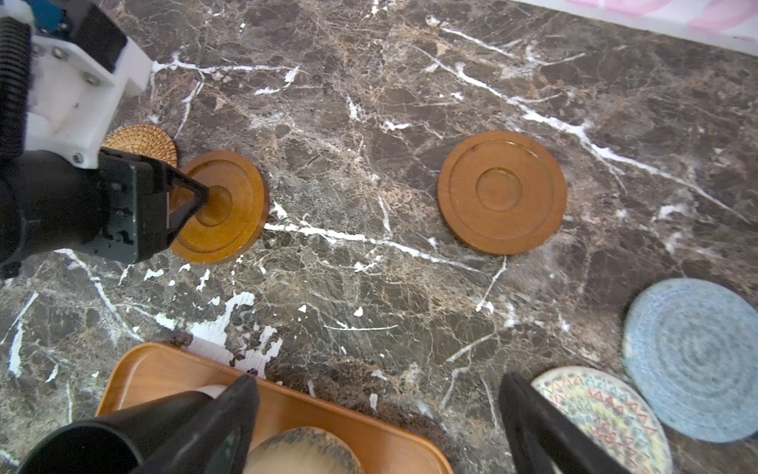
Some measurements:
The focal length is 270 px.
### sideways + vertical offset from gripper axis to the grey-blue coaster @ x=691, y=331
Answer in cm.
right 24.3 cm, down 6.5 cm

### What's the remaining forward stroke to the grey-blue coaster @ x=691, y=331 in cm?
8.8 cm

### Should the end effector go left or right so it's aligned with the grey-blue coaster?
right

